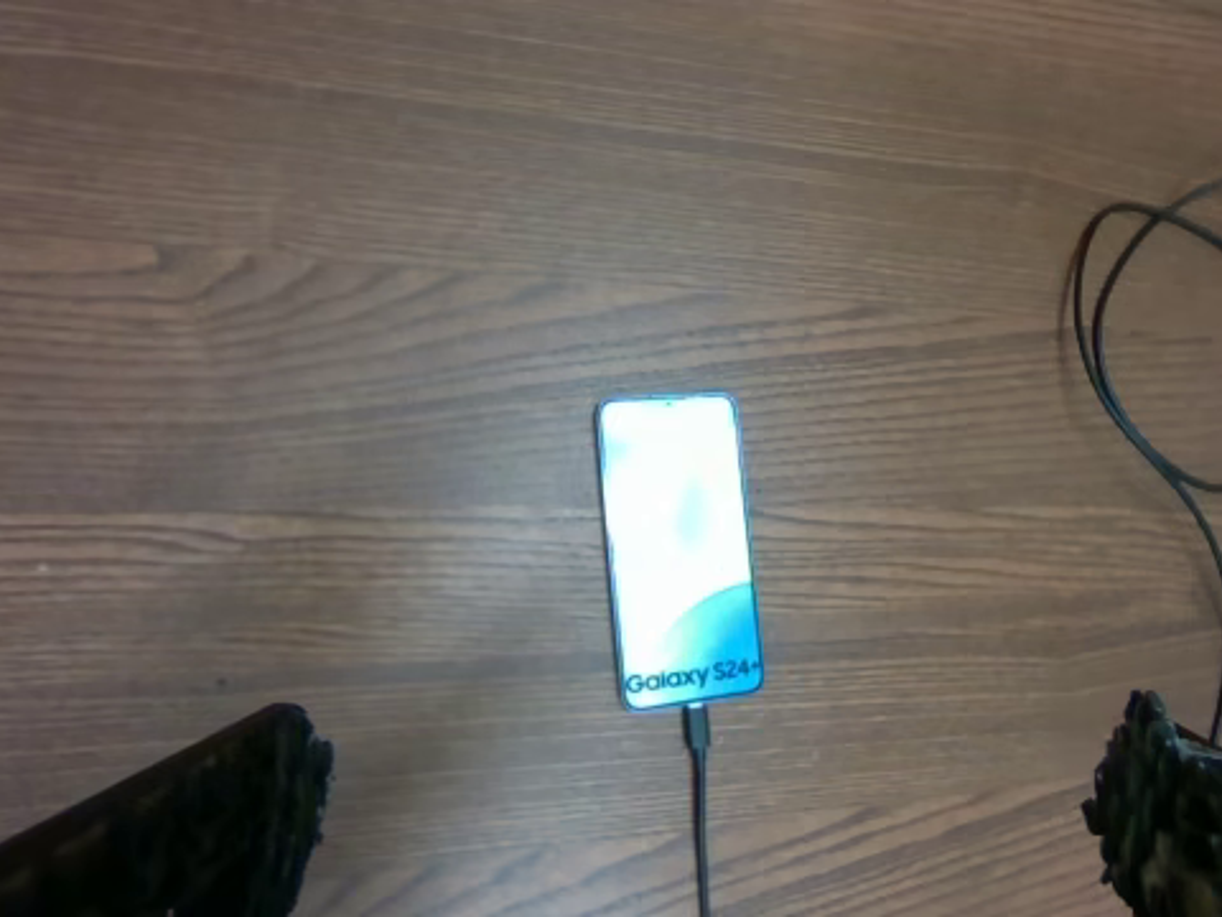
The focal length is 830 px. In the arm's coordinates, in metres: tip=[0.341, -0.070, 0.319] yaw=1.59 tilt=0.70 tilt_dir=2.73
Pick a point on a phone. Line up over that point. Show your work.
Phone: pixel (668, 434)
Spot straight below the gripper: (496, 632)
Error right in the image ≈ 0.080 m
Error up in the image ≈ 0.102 m
Image right, in the arm's axes = (cos(yaw), sin(yaw)) = (cos(1.59), sin(1.59)) = (-0.019, 1.000)
Image up, in the arm's axes = (-sin(yaw), cos(yaw)) = (-1.000, -0.019)
Move = error right * image right + error up * image up = 0.080 * (-0.019, 1.000) + 0.102 * (-1.000, -0.019) = (-0.104, 0.078) m
Target = tip + move = (0.341, -0.070) + (-0.104, 0.078) = (0.237, 0.008) m
Length of the move = sqrt((-0.104)^2 + 0.078^2) = 0.130 m
Lined up before the move (within 0.02 m)? 0.130 >= 0.02, so no
